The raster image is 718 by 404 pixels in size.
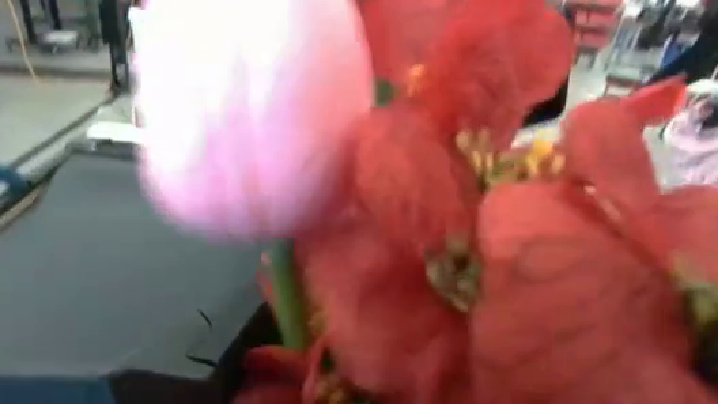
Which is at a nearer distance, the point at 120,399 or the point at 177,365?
the point at 120,399

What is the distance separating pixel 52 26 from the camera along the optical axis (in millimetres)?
5040

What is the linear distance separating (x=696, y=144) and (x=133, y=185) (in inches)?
109.53

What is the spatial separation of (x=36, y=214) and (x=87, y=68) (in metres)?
4.803

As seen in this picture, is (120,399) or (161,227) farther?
(161,227)

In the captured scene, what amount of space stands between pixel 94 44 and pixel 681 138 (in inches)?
229.21

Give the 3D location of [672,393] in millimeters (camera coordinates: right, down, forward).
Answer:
(33, 20, 47)

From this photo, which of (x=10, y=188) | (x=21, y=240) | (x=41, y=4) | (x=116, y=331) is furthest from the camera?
(x=41, y=4)

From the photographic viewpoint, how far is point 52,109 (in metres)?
3.498

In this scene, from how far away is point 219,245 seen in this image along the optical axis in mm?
580

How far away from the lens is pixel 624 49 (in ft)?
15.955

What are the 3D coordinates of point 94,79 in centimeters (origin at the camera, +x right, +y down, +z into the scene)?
(-267.8, -123.9, 431.5)

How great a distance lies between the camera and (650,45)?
15.270ft

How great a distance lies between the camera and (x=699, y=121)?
240.4 cm

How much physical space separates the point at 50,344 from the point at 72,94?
14.061ft

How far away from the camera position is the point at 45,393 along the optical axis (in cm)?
3.3

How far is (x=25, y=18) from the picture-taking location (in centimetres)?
495.4

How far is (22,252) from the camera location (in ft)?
1.714

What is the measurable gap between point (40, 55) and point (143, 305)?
5.641 metres

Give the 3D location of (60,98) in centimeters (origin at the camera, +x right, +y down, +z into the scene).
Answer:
(-261.3, -90.5, 371.3)

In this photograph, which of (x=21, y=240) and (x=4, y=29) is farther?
(x=4, y=29)

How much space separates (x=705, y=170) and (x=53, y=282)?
2896mm

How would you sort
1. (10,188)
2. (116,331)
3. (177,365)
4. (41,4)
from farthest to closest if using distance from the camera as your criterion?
(41,4)
(10,188)
(116,331)
(177,365)
